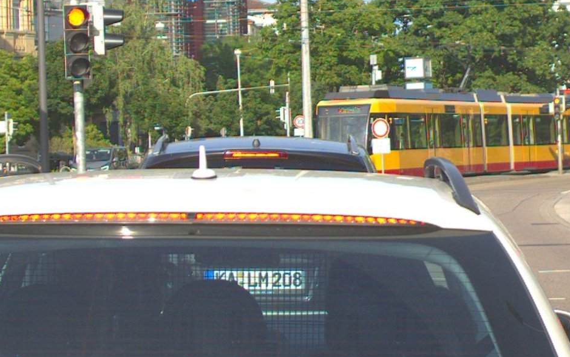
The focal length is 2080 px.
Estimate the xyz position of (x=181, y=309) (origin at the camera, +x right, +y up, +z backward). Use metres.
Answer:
(-0.17, -0.22, -3.52)

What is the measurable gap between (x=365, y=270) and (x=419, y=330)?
212 millimetres

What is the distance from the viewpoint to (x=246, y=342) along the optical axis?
3297 mm

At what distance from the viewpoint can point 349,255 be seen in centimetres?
370

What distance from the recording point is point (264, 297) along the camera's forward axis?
372 centimetres

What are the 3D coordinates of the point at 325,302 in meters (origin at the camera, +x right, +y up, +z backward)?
(0.07, -0.20, -3.44)

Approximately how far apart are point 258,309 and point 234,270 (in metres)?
0.20

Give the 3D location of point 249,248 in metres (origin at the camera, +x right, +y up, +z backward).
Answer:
(-0.06, -0.12, -3.74)

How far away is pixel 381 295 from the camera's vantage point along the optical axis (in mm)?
3651

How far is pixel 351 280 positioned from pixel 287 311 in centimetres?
15

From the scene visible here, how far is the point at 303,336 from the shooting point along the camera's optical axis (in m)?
3.54

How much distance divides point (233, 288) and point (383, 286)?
28cm

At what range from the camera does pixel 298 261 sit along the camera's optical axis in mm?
3652

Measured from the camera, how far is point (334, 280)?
3660mm

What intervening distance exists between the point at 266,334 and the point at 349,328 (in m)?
0.31

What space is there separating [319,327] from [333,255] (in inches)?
7.9

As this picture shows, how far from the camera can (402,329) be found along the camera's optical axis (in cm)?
350

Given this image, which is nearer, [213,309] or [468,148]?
[213,309]

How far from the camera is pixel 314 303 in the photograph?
3.52 m

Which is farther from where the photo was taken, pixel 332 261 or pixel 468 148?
pixel 468 148
